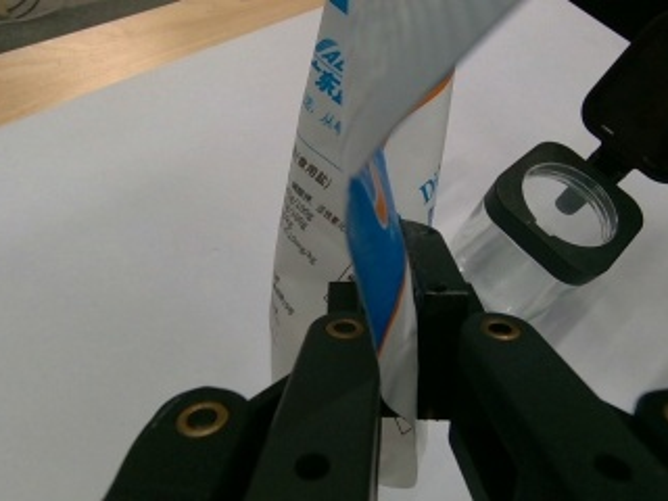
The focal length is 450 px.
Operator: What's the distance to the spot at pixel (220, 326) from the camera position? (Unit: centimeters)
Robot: Around 26.1 cm.
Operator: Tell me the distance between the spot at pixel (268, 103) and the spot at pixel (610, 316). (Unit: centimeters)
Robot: 29.7 cm
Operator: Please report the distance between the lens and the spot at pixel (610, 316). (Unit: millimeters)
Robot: 309 mm or so.
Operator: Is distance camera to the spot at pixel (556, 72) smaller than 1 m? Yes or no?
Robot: Yes
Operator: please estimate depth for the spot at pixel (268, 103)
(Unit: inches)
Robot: Maybe 14.1 in.
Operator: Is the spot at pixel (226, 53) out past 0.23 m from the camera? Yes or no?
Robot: Yes
